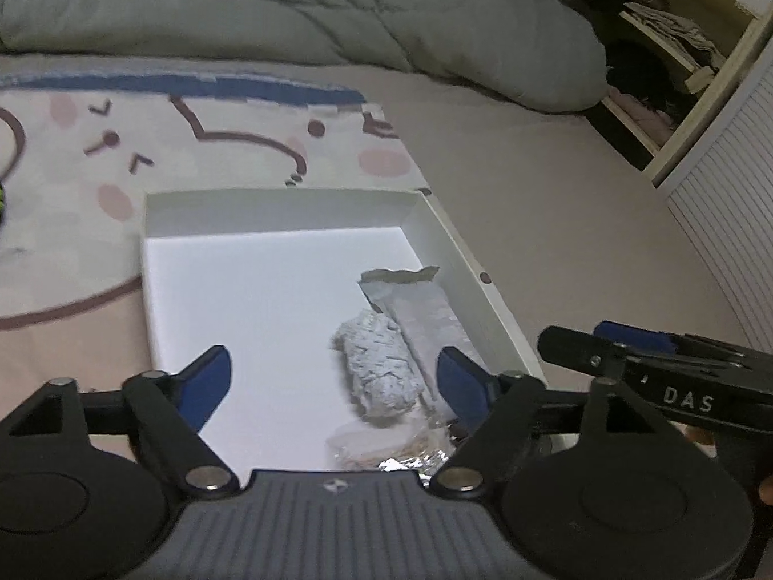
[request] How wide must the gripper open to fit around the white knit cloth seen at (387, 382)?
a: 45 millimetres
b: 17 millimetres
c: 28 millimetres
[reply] a
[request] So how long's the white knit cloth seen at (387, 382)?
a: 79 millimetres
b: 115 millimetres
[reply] a
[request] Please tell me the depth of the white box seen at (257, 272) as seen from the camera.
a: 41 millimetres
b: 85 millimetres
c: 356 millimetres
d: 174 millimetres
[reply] c
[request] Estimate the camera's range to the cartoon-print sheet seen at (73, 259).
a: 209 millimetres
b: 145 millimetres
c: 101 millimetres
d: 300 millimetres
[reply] d
